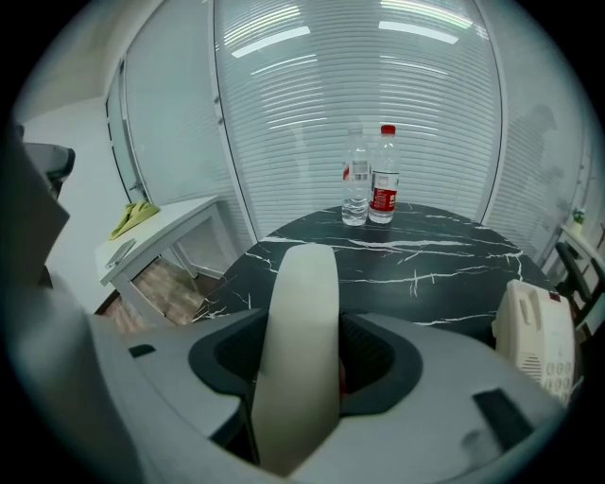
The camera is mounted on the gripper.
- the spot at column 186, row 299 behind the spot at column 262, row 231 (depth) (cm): 26.8
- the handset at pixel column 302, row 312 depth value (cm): 9.9
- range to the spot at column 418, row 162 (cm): 37.0
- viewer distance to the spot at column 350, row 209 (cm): 32.1
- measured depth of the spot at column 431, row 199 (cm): 42.0
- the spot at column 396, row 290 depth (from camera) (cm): 17.4
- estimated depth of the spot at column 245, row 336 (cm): 7.5
